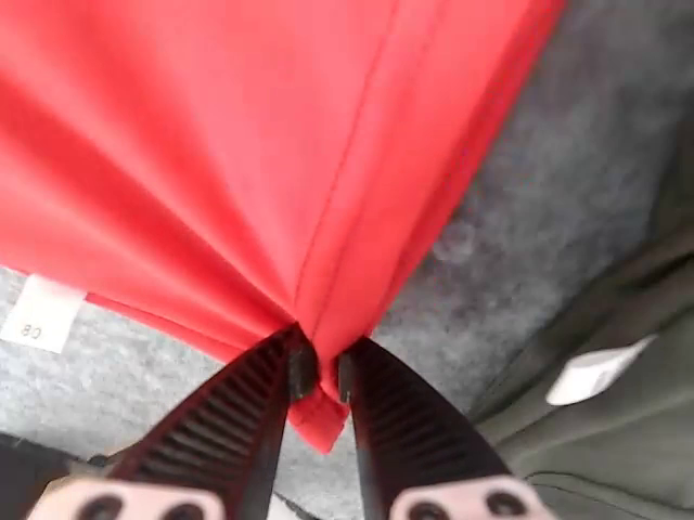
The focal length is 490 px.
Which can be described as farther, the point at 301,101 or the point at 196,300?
the point at 196,300

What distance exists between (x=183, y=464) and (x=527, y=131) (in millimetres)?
84

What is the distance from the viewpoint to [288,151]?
0.321ft

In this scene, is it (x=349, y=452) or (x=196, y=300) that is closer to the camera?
(x=196, y=300)

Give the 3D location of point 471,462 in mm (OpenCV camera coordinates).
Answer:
(19, 35, 84)

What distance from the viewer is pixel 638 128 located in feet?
0.280

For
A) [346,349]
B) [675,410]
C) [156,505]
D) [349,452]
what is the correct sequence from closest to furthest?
[156,505] < [675,410] < [346,349] < [349,452]

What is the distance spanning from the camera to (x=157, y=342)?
0.554ft

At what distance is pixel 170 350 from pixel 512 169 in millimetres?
131

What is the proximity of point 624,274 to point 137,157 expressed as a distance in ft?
0.316

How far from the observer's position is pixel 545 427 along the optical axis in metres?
0.104

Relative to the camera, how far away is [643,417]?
0.312 ft

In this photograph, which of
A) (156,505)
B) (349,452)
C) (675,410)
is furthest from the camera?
(349,452)

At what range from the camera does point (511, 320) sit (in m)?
0.126

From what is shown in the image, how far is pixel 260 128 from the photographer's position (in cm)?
9.6

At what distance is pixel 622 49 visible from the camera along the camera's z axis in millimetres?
78

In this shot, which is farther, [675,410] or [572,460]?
[572,460]

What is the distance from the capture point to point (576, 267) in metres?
0.110

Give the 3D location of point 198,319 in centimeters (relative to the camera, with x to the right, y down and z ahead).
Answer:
(-4.4, 1.6, 13.6)

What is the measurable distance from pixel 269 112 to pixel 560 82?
5.2 cm

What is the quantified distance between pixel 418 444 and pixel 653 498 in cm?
9.0

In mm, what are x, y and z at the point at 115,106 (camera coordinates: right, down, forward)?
(-48, -31, 97)

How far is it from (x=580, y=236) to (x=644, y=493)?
8.1 cm
